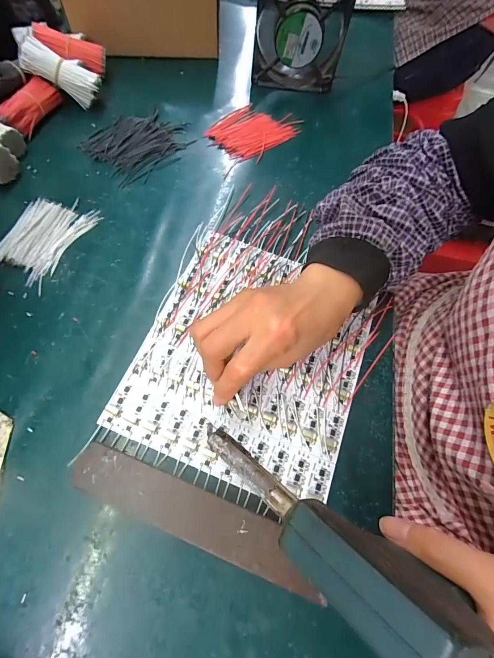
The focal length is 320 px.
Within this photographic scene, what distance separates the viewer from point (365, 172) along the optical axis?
1.139 ft

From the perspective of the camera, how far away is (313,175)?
42.8 cm

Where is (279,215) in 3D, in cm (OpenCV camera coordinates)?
(3.7, -13.3, 38.7)

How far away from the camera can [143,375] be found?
0.286 metres

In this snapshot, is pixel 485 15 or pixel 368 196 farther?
pixel 485 15

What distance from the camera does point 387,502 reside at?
0.866 ft

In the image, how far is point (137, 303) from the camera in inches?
12.70

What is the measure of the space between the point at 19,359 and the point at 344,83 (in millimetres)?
569

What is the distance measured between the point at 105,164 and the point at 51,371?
27.4 cm

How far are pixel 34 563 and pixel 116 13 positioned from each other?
26.02 inches

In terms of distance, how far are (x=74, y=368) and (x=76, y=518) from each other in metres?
0.123

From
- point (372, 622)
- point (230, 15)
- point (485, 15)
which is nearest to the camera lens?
point (372, 622)

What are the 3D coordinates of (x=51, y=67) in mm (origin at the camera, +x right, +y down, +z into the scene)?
(-250, -333, 410)

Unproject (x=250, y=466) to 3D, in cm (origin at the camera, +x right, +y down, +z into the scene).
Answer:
(0.1, 8.8, 20.6)

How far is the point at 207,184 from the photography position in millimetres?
407

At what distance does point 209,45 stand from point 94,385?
545 mm

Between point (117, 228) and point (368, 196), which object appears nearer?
point (368, 196)

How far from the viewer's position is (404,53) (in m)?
0.868

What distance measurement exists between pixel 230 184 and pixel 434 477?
395 mm

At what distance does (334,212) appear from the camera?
311 mm

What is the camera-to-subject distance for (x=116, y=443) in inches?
10.19

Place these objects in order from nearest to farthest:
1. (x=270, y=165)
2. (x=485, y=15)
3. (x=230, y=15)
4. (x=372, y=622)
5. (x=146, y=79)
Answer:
(x=372, y=622) → (x=270, y=165) → (x=146, y=79) → (x=230, y=15) → (x=485, y=15)

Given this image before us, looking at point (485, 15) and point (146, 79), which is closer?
point (146, 79)
